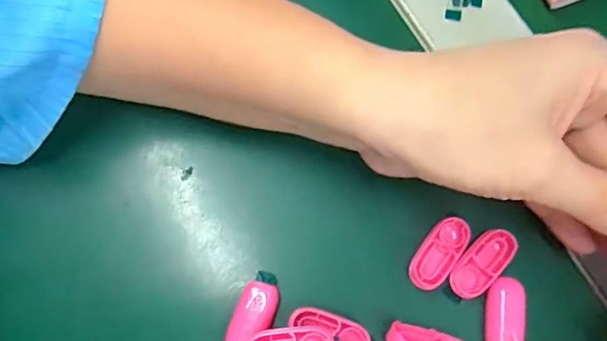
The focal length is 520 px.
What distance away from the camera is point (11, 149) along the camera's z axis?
0.722ft

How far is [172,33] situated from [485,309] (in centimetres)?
16.7

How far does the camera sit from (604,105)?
17.7 centimetres

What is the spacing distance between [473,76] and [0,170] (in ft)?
0.694

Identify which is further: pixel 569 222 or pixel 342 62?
pixel 569 222

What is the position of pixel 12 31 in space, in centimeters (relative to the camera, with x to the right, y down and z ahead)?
(-10.0, -4.8, 17.8)

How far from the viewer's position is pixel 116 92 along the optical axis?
0.724 feet

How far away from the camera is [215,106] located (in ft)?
0.675

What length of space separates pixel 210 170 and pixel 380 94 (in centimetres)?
12.5

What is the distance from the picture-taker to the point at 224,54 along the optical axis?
0.179 metres

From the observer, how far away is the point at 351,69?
0.177 m

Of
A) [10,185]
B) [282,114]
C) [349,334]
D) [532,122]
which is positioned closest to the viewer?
[532,122]

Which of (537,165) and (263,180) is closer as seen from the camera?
(537,165)

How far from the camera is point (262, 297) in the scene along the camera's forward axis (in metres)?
0.213

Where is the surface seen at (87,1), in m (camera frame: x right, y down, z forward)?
(-0.076, -0.059, 0.182)

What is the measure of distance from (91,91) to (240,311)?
112 millimetres

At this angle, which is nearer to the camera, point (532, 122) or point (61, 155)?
point (532, 122)

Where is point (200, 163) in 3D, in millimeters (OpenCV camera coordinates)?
(-53, -4, 270)

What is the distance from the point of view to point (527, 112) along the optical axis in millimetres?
165

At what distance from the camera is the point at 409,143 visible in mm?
172

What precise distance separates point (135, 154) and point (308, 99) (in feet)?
0.389

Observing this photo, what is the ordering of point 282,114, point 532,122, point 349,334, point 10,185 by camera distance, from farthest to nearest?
point 10,185, point 349,334, point 282,114, point 532,122

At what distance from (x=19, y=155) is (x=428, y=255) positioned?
0.180 metres
